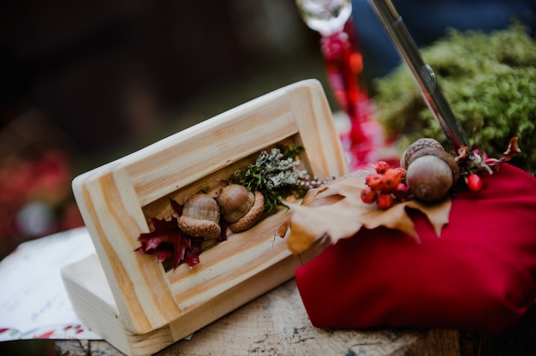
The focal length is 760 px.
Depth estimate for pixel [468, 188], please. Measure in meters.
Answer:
~0.342 meters.
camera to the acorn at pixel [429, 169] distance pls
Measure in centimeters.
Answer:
~32.8 centimeters.
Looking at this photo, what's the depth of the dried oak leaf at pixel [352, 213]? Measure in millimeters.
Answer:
~335 millimeters.
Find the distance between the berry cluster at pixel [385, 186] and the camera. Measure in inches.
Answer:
~13.0 inches.
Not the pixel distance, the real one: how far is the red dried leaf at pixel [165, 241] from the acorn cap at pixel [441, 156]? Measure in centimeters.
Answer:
~13.2 centimeters.
